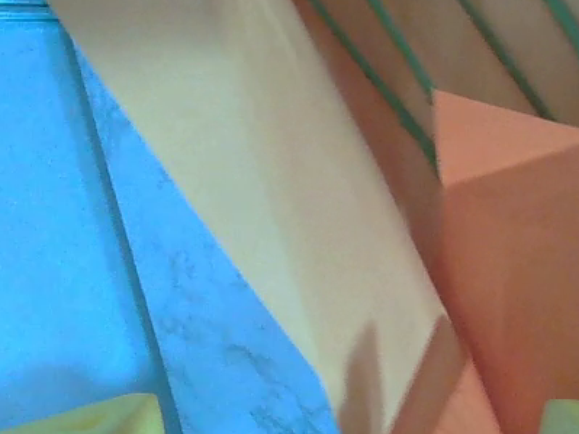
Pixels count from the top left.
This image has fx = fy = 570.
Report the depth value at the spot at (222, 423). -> 552 millimetres
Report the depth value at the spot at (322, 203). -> 184 millimetres
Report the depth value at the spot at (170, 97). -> 154 millimetres
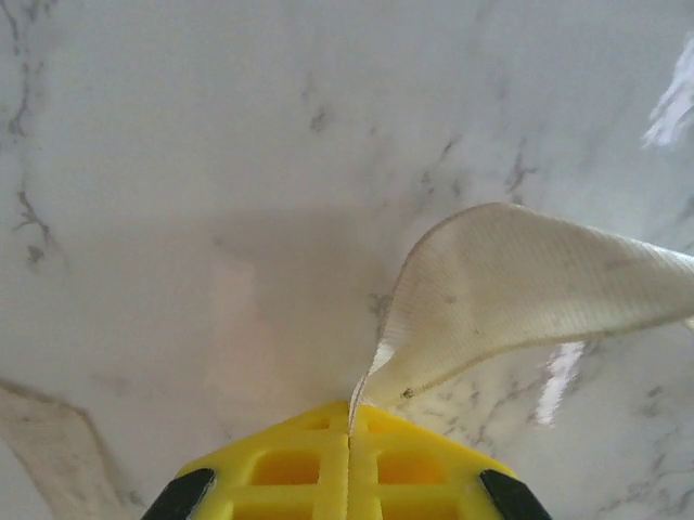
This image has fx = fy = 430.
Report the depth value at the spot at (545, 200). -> 72 millimetres
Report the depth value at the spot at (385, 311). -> 83 millimetres
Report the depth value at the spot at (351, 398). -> 90 millimetres
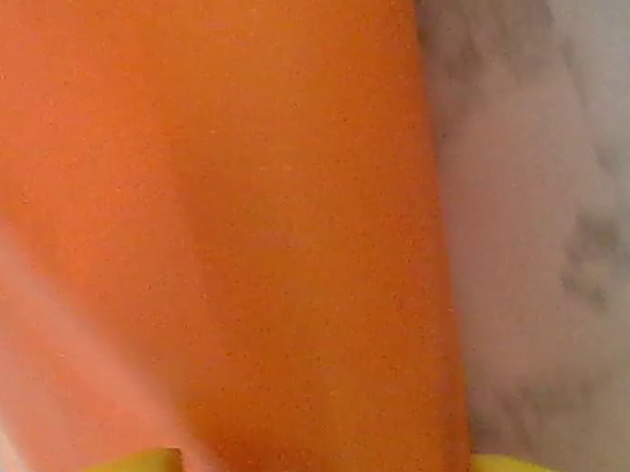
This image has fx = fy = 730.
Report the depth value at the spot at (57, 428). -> 153 millimetres
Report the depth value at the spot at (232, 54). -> 101 millimetres
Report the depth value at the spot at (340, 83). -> 101 millimetres
